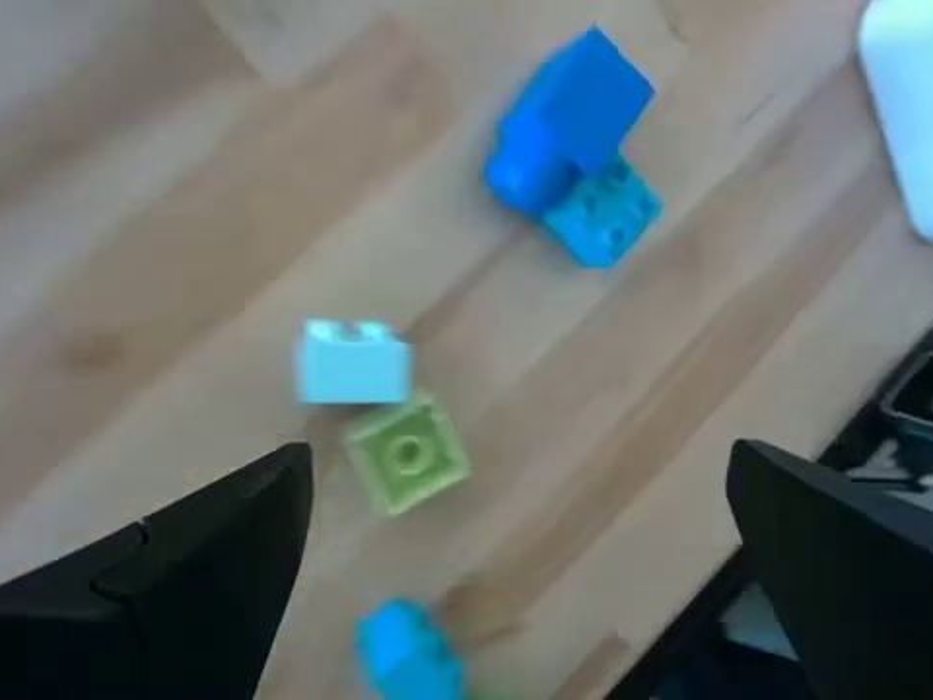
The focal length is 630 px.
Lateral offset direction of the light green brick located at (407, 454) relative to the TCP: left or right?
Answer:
left
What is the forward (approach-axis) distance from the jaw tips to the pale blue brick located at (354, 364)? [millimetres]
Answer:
88
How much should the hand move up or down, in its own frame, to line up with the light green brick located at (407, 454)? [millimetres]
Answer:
down by 50
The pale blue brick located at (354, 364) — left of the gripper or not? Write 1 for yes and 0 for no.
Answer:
1
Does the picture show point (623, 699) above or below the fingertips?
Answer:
below
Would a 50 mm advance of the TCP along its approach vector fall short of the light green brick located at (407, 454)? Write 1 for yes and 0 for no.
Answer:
1
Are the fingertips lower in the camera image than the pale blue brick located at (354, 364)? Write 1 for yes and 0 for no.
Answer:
1
